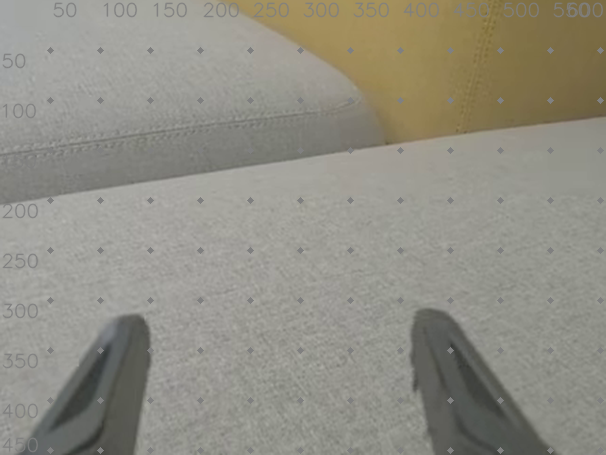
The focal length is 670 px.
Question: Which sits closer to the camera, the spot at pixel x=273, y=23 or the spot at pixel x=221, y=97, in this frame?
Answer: The spot at pixel x=221, y=97

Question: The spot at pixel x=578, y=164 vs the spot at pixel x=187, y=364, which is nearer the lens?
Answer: The spot at pixel x=187, y=364

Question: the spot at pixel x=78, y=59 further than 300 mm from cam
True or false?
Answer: True

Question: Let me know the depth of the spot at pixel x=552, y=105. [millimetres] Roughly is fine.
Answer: Approximately 678 mm

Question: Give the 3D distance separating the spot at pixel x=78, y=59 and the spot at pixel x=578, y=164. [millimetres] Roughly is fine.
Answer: Approximately 402 mm

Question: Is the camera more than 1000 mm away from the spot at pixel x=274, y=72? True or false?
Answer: False

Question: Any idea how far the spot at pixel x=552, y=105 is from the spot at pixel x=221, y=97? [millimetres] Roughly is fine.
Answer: Approximately 333 mm

